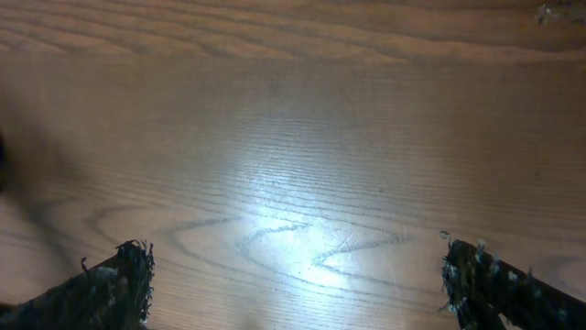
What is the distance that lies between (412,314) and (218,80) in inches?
13.67

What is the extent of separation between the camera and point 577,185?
0.281 metres

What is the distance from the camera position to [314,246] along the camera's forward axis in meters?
0.346

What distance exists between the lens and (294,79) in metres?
0.301

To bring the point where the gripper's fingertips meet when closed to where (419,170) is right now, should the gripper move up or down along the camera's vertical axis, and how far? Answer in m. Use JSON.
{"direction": "up", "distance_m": 0.028}

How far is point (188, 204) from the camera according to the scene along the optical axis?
0.361m

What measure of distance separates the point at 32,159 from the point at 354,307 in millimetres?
451

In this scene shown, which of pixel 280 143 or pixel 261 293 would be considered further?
pixel 261 293

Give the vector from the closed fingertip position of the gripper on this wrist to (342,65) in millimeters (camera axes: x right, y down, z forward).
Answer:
(52, -130, 195)

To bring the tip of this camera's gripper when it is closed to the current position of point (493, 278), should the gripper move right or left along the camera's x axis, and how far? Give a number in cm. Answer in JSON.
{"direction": "right", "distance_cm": 5.0}

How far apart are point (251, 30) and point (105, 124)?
20.7 cm

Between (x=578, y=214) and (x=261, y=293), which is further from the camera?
(x=261, y=293)

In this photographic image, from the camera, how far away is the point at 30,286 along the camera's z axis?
17.53 inches

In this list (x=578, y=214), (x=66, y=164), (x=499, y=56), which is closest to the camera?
(x=499, y=56)

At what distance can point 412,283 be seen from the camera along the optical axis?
13.27 inches

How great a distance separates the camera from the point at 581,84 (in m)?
0.260

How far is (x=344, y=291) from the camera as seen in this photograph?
0.355 meters

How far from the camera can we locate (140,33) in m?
0.315

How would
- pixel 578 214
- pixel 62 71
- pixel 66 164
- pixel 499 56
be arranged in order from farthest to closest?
pixel 66 164, pixel 62 71, pixel 578 214, pixel 499 56

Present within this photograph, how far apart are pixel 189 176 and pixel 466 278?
12.55 inches

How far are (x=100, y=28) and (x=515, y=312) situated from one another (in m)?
0.406

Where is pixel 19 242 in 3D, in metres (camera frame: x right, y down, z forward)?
(-0.390, 0.114, 0.425)

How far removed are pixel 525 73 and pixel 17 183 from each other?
0.604 meters

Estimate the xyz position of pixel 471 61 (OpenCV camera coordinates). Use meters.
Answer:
(0.166, -0.093, 0.270)

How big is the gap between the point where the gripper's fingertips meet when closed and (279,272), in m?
0.286

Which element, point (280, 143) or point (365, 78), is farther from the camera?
point (280, 143)

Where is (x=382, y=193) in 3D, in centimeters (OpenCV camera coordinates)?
(9.8, 3.2, 31.6)
